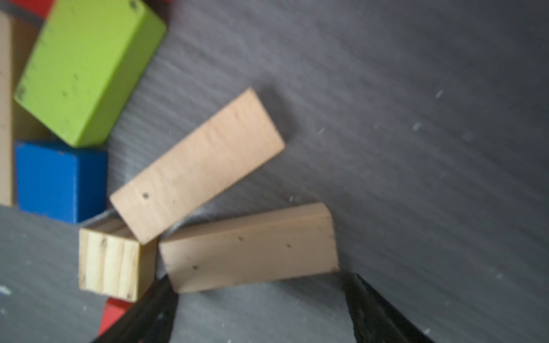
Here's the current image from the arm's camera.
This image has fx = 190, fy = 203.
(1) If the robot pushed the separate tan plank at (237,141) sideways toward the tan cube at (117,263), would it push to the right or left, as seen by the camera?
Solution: left
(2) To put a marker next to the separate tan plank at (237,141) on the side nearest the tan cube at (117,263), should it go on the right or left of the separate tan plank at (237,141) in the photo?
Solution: left
